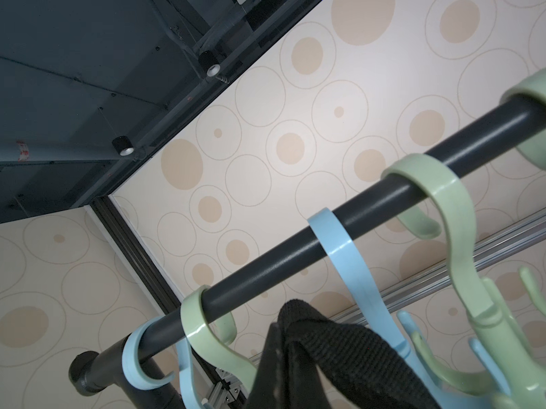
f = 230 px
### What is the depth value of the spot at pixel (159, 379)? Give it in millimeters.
163

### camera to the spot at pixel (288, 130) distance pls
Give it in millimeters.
452

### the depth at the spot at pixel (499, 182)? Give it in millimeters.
386

